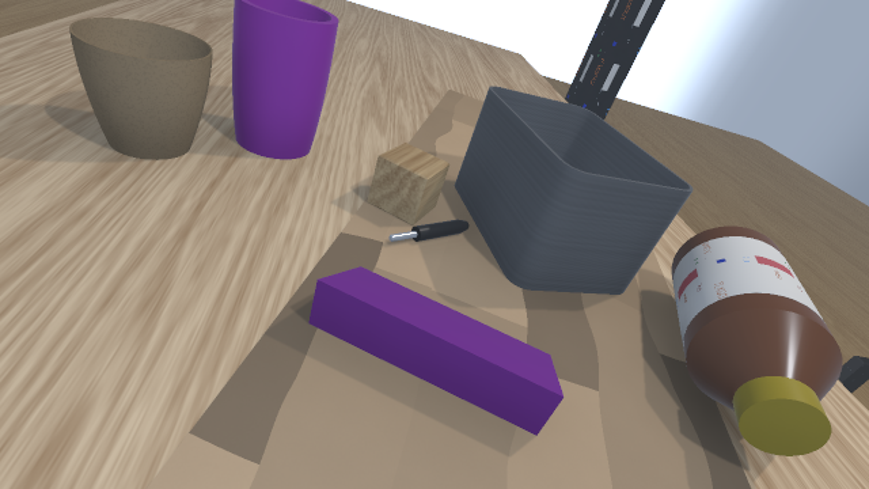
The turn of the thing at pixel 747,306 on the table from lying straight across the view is 69°.
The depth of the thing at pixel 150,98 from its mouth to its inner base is 2.2 inches.
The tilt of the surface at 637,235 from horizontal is 90°.
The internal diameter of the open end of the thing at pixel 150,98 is 2.4 inches.
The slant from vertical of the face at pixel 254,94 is 3°.
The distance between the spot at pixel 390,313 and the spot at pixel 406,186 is 4.4 inches.
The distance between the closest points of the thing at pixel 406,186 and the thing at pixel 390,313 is 2.2 inches.
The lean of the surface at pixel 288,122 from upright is 5°.
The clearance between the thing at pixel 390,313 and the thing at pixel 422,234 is 1.1 inches.
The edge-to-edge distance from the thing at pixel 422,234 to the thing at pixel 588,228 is 0.4 inches.
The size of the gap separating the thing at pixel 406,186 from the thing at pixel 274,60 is 2.3 inches.
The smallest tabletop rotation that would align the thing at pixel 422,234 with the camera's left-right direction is 37°.
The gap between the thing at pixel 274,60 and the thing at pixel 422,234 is 3.9 inches.
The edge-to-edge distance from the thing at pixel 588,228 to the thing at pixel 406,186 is 1.0 inches.
